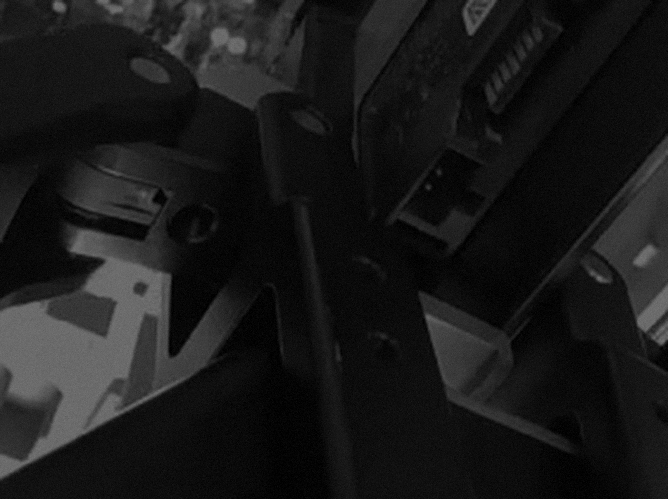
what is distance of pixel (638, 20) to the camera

approximately 100 millimeters

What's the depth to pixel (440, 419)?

approximately 81 millimeters

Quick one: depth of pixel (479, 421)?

approximately 95 millimeters

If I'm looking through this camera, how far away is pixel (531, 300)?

approximately 122 millimeters

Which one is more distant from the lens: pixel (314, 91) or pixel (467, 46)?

pixel (314, 91)

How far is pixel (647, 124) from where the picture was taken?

approximately 106 millimeters

